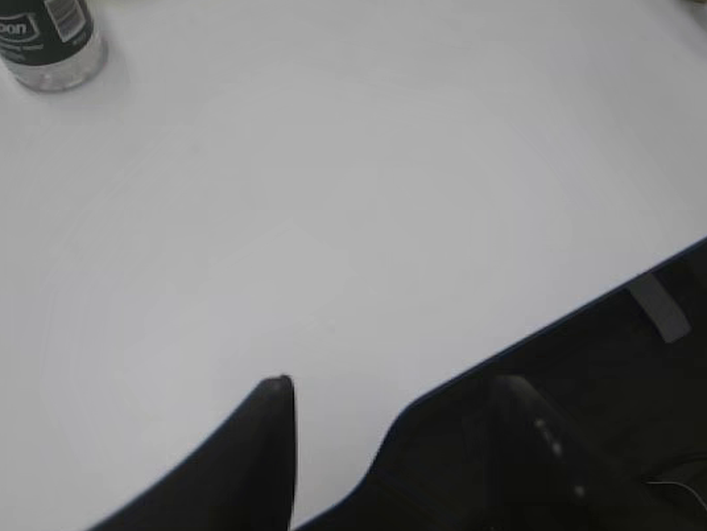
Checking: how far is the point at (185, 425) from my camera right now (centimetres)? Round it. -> 32 cm
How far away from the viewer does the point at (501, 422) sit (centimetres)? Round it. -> 11 cm
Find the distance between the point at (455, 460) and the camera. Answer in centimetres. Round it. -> 99 cm
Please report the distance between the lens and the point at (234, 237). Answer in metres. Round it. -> 0.37 m
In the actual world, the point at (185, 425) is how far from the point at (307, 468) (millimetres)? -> 63 mm
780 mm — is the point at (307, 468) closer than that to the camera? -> Yes
